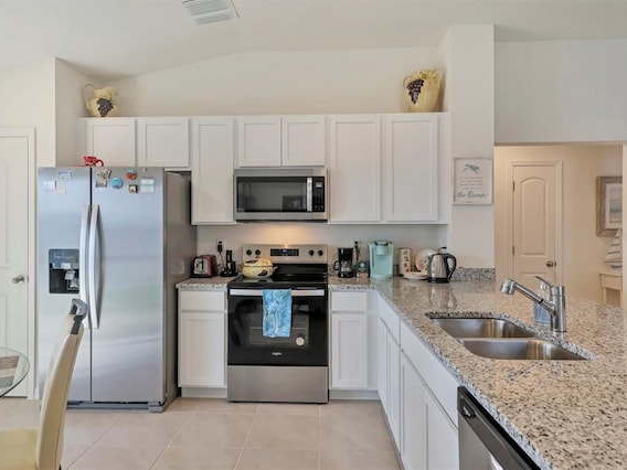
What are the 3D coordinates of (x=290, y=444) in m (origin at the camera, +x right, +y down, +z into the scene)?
(-0.14, 1.27, 2.27)

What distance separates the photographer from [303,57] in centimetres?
336

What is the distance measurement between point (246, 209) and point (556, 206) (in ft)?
12.0

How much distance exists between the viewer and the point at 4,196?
9.43 ft

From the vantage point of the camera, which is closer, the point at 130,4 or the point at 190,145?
the point at 130,4

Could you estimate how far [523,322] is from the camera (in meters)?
1.64

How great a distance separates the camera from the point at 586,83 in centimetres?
314

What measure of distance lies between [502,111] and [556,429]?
9.78 ft

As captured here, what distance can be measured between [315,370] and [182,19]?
8.93 ft

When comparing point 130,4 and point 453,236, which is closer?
point 130,4

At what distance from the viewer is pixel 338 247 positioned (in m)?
3.36

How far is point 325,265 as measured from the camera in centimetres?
330

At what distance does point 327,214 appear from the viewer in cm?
301

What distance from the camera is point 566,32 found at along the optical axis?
2.99 m

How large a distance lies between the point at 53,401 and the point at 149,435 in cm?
121

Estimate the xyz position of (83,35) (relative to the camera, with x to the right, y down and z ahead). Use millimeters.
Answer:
(-1650, -1428, 2639)

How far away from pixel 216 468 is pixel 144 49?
3029 millimetres

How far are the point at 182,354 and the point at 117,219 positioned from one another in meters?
1.12

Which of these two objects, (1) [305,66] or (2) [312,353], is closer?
(2) [312,353]

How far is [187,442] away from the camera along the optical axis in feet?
7.48

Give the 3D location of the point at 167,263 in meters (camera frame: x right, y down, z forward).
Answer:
(-1.07, 0.21, 2.72)
